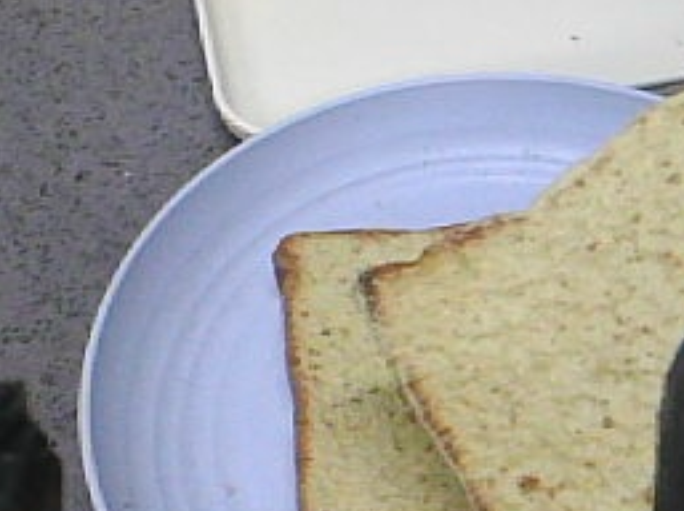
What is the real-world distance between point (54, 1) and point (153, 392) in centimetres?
21.4

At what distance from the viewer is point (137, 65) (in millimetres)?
479

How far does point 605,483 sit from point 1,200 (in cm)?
24.5

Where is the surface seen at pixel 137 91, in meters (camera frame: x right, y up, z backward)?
(-0.073, 0.059, -0.469)

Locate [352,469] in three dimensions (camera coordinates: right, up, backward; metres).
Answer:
(0.003, -0.053, -0.325)

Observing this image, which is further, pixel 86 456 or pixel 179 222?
pixel 179 222

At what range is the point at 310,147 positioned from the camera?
1.339 feet

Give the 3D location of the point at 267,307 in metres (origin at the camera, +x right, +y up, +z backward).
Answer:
(-0.022, -0.015, -0.385)

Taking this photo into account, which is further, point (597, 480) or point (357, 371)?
point (357, 371)

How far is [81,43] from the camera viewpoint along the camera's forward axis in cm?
49.0

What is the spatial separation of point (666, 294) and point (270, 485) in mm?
128

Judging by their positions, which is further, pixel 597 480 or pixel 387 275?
pixel 387 275

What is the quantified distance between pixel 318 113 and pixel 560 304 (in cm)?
15.5

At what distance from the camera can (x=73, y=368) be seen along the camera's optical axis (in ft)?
1.26

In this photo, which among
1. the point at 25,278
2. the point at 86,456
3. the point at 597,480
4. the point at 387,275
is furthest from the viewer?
the point at 25,278

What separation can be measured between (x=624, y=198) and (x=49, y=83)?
26.5 centimetres

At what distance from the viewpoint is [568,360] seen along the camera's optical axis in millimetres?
269

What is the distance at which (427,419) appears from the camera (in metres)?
0.27

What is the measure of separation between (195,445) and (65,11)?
0.727 feet

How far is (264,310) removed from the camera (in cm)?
38.4

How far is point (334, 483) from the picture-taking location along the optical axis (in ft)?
1.06

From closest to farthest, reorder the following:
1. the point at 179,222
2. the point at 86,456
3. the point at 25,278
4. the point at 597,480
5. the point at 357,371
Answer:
the point at 597,480 → the point at 86,456 → the point at 357,371 → the point at 179,222 → the point at 25,278

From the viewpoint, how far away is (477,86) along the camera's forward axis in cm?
41.7
